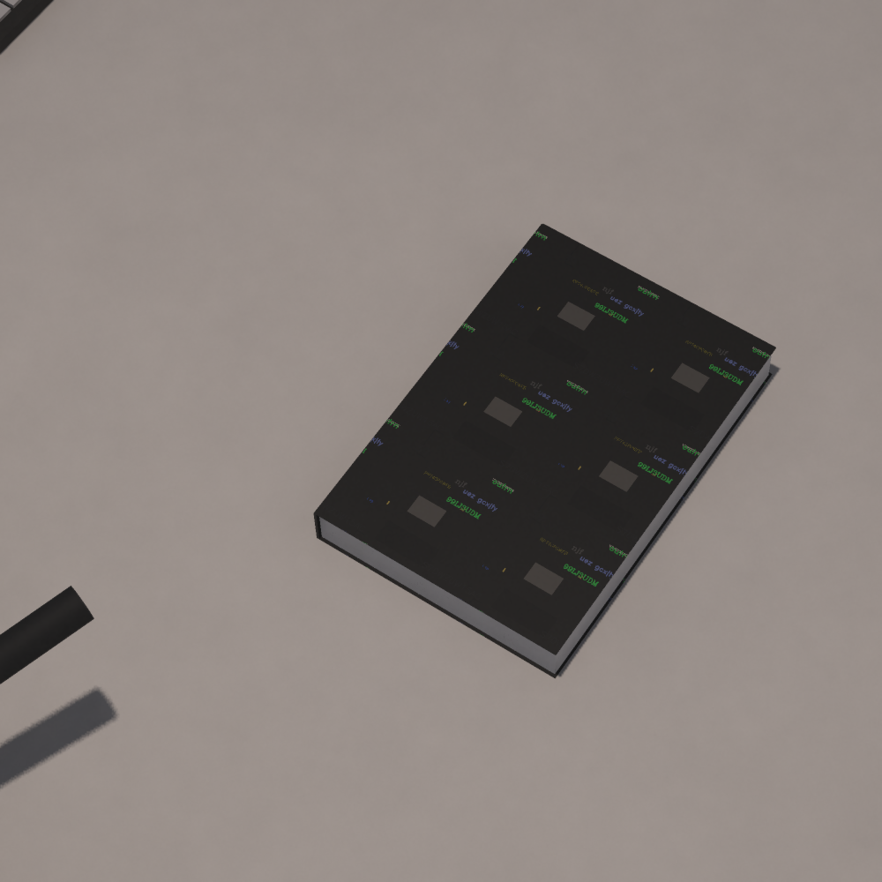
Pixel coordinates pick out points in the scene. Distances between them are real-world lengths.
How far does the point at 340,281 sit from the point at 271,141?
0.399ft

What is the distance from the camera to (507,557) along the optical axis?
1.584 meters

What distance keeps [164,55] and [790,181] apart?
1.404ft

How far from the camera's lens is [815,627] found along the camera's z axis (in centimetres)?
159.2

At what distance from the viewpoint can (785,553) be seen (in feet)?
5.306

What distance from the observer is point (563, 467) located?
1.614 m

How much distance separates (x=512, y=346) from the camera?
1.659 metres

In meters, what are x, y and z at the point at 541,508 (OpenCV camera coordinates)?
(0.059, 0.040, 1.600)

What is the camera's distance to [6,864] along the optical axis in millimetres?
1528

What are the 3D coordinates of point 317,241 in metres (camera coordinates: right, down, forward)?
(-0.079, -0.129, 1.740)

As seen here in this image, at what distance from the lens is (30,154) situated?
1.781 m

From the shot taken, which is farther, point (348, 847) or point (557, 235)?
point (557, 235)

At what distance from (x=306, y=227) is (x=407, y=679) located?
0.329 m

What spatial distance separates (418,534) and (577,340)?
16.6 centimetres

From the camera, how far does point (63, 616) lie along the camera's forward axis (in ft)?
4.750

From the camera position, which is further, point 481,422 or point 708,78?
point 708,78

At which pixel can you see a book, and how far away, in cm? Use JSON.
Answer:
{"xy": [545, 448], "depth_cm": 162.1}

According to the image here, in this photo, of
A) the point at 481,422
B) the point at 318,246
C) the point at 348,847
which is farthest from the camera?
the point at 318,246
